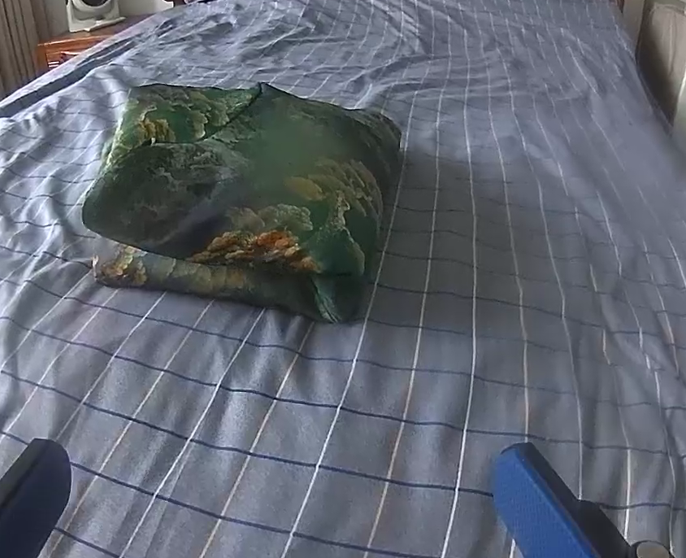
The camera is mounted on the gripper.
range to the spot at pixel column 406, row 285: 52 cm.
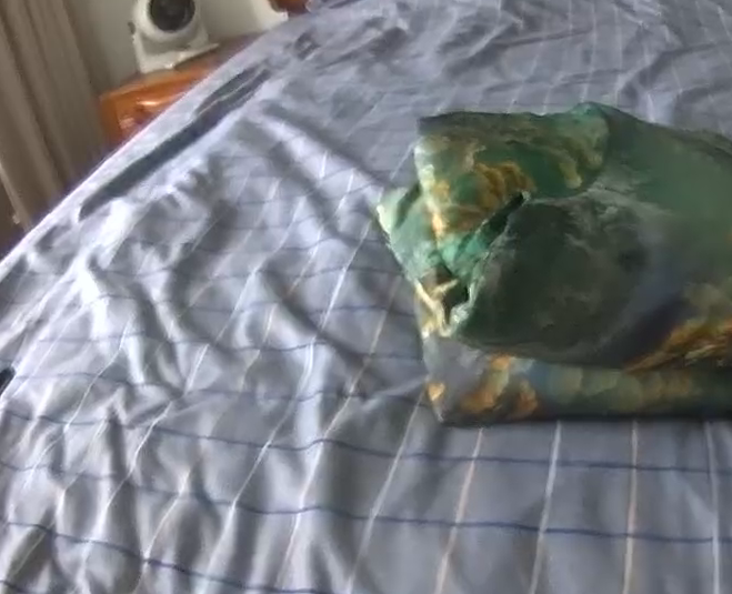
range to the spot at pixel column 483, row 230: 40 cm.
